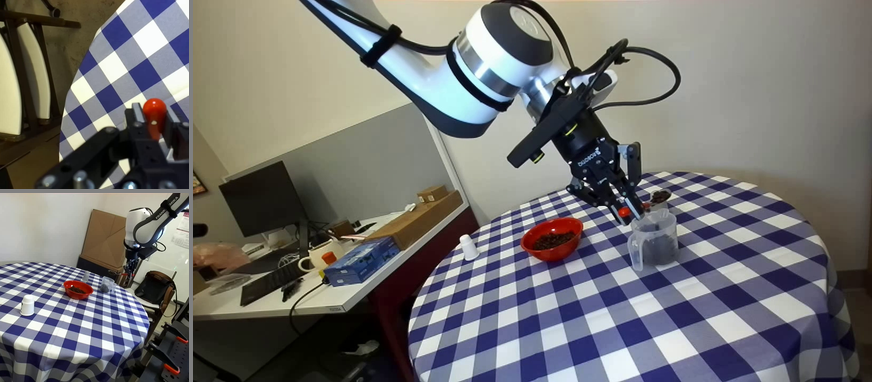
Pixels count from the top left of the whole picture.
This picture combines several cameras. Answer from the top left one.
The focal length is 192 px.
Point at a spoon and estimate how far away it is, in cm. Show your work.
Position in the image: (154, 105)
Endpoints: (151, 98), (161, 132)
Apparent span = sqrt((161 - 151)**2 + (132 - 98)**2) = 35 px
Real span ~ 3.0 cm
Depth = focal length * real span / apparent span = 192 * 3.0 / 35 = 16.5 cm
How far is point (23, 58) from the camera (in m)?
0.934
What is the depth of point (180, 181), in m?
0.077
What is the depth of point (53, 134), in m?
1.184
